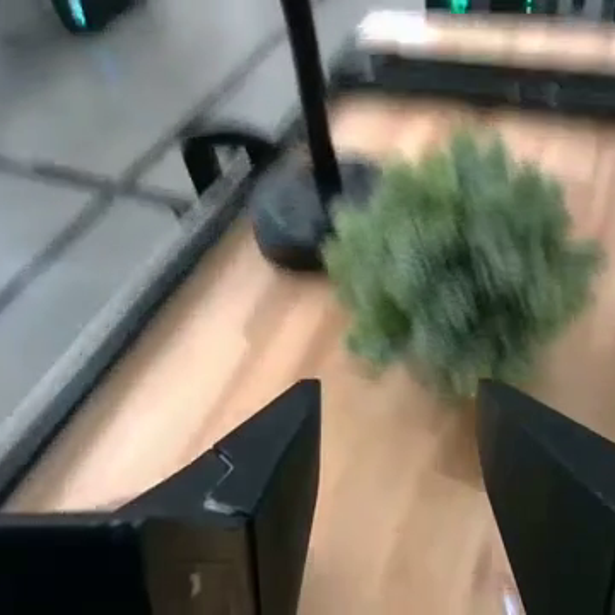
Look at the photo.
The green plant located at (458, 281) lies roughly 160 mm from the fingertips.
